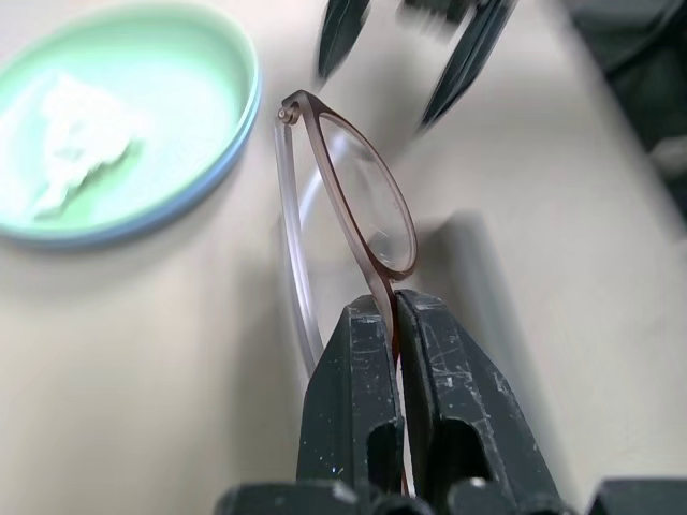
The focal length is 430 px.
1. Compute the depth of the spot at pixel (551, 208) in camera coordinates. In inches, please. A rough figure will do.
About 9 in.
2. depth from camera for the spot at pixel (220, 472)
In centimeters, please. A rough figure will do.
About 18 cm.
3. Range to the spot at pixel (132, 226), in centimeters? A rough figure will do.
23 cm.
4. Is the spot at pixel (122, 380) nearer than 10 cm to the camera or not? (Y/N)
N
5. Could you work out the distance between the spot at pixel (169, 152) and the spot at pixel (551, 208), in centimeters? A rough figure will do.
Around 22 cm.
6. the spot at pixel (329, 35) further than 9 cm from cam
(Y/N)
Y
